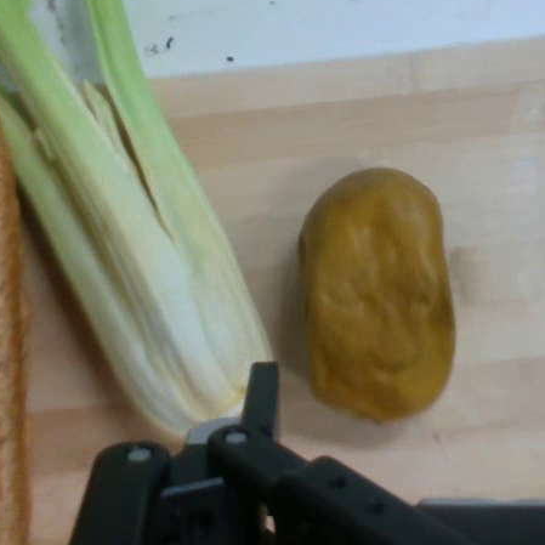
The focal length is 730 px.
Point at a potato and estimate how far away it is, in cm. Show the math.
Location: (376, 294)
Opposite edges: (365, 168), (388, 421)
Span in pixels = √((388 - 365)² + (421 - 168)²) = 254 px
Physical span ≈ 9.3 cm
Distance from the camera = focal length × physical span / span in pixels = 730 × 9.3 / 254 = 26.7 cm
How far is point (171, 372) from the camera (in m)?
0.254
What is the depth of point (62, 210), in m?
0.284
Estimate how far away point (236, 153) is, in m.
0.320
